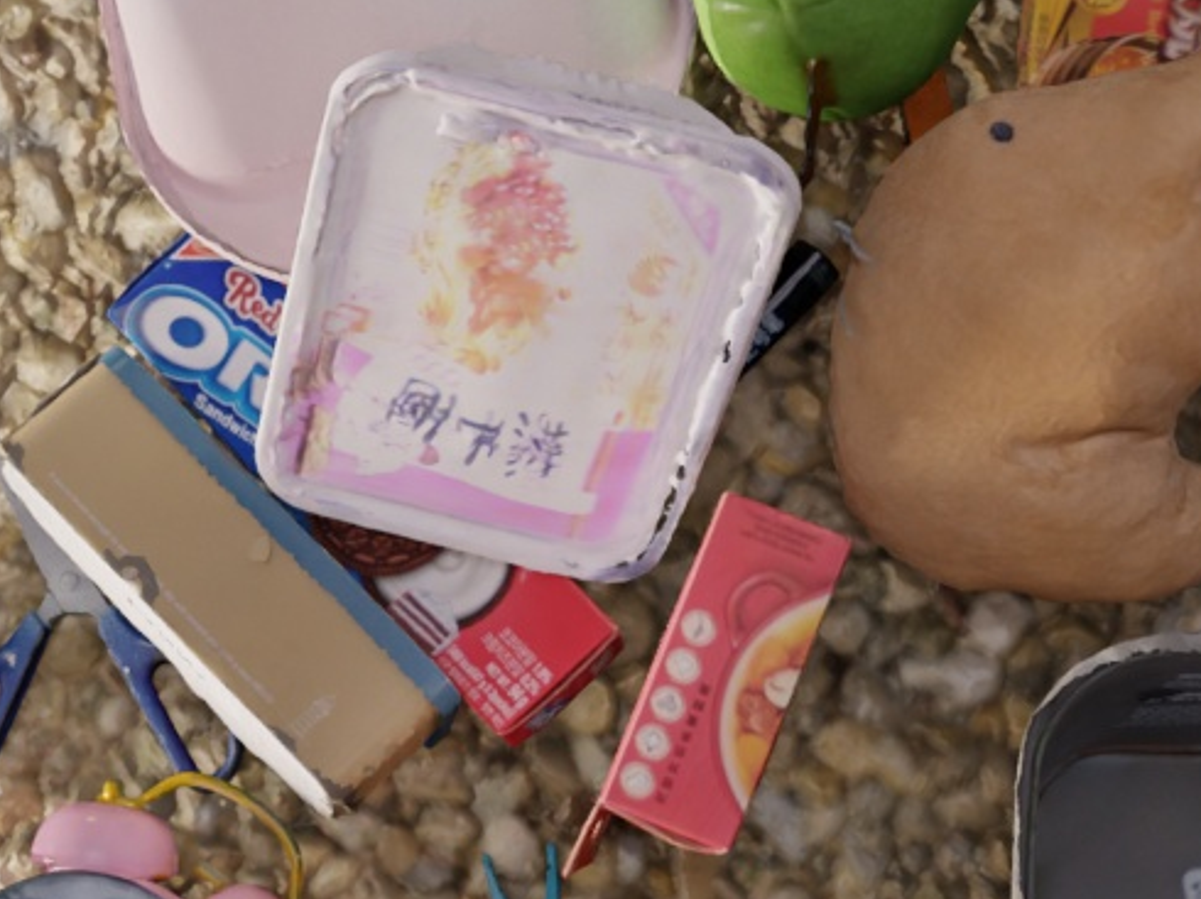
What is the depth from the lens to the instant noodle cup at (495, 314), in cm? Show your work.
Edge pixels: (584, 73), (463, 551)
Physical size across the line of sight ~ 15.2 cm
Apparent size = sqrt((584 - 463)**2 + (551 - 73)**2) = 493 px
Focal length ~ 2250 px
Distance = focal length * physical size / apparent size = 2250 * 15.2 / 493 = 69.4 cm
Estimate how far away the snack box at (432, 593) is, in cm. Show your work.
Edge pixels: (144, 268), (573, 704)
Physical size across the line of sight ~ 21.2 cm
Apparent size = sqrt((573 - 144)**2 + (704 - 268)**2) = 612 px
Distance = focal length * physical size / apparent size = 2250 * 21.2 / 612 = 77.9 cm
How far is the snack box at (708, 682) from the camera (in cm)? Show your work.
Edge pixels: (735, 494), (578, 871)
Physical size across the line of sight ~ 13.1 cm
Apparent size = sqrt((735 - 578)**2 + (871 - 494)**2) = 408 px
Distance = focal length * physical size / apparent size = 2250 * 13.1 / 408 = 72.2 cm
